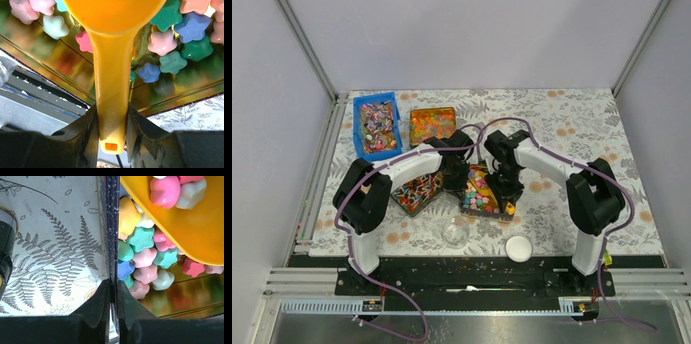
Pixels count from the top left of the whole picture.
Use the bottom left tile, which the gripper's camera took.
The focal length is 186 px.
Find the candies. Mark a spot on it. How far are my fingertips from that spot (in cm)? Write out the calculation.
Where the fingertips would meet: at (114, 284), depth ≈ 14.9 cm
Candies: at (140, 239), depth ≈ 13.8 cm
Ahead = object depth − fingertip depth = 13.8 − 14.9 = -1.1 cm
Right of the fingertips ≈ 2.0 cm
Down from the fingertips ≈ -3.4 cm
Straight-line distance = √(ahead² + right² + down²) = √((-1.1)² + 2.0² + (-3.4)²) = 4.1 cm
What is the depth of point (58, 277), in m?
0.178
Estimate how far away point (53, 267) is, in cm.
16.8
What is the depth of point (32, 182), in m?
0.119
